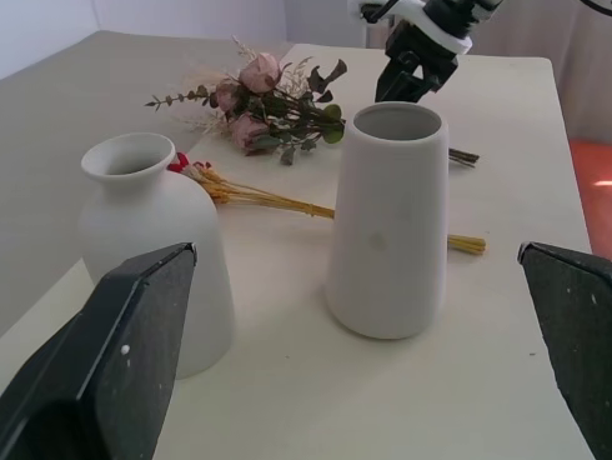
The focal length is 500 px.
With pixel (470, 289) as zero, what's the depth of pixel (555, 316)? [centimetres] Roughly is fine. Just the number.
-27

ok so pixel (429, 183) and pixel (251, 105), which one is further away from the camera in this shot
pixel (251, 105)

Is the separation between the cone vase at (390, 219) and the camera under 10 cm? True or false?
false

